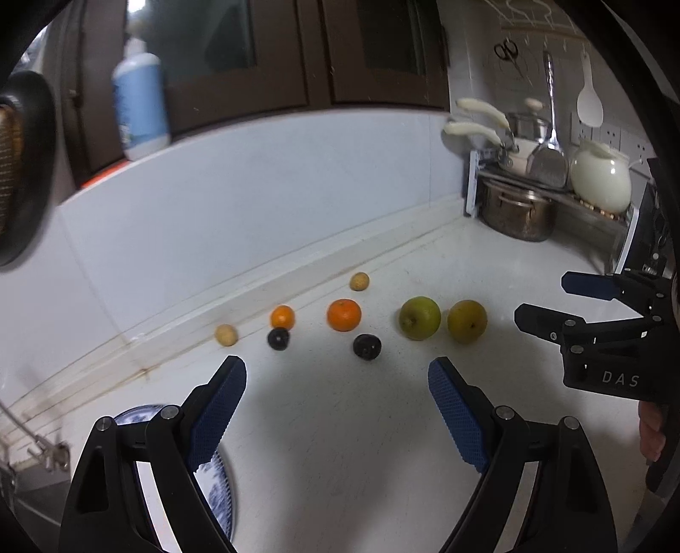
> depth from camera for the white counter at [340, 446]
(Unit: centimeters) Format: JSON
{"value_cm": 20.1}
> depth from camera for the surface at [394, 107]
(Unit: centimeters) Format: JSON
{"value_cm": 41.1}
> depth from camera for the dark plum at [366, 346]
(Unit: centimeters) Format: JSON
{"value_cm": 26.7}
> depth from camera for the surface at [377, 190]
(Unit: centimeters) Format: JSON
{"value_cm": 40.4}
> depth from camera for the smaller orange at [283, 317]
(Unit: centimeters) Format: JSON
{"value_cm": 31.3}
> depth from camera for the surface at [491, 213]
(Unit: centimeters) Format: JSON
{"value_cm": 49.5}
